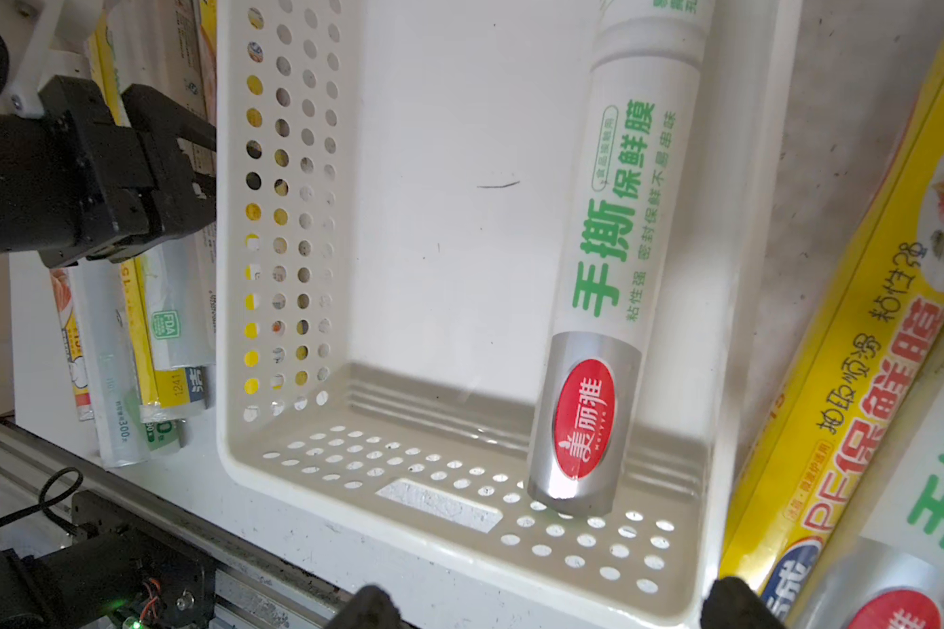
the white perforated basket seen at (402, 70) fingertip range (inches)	11.2
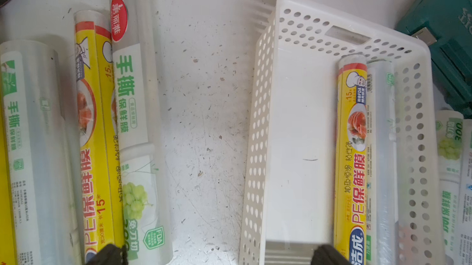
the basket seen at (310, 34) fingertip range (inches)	12.2
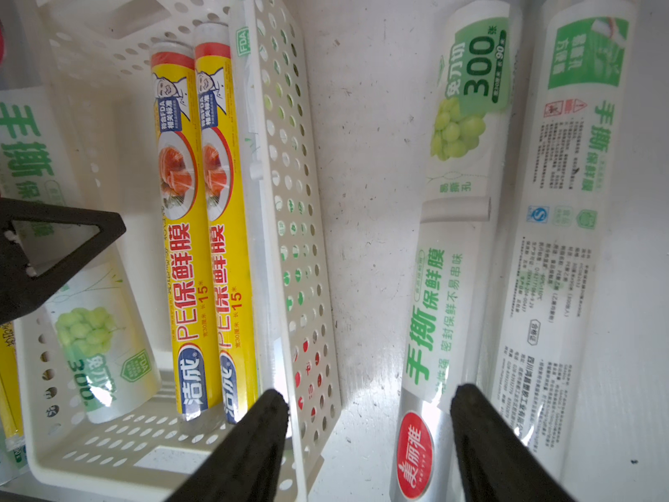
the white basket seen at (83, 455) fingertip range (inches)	11.6
